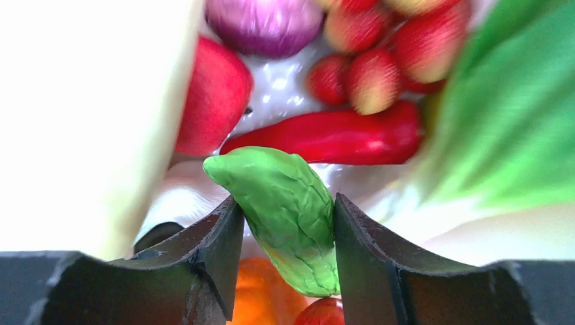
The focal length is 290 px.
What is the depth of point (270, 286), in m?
0.197
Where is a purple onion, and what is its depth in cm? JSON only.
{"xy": [266, 28], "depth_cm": 16.2}
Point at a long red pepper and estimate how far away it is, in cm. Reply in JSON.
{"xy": [334, 137], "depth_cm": 19.3}
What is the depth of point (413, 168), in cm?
17.2
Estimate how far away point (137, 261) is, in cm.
6.5
